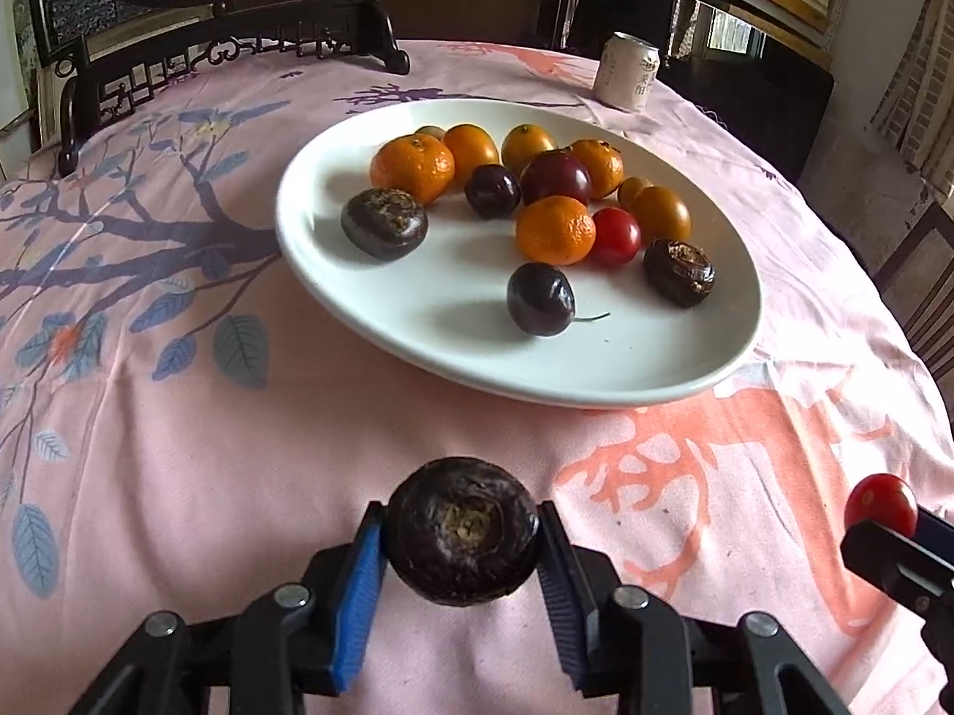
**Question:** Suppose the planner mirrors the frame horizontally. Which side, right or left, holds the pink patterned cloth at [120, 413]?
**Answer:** right

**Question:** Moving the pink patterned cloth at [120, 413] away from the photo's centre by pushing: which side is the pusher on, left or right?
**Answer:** right

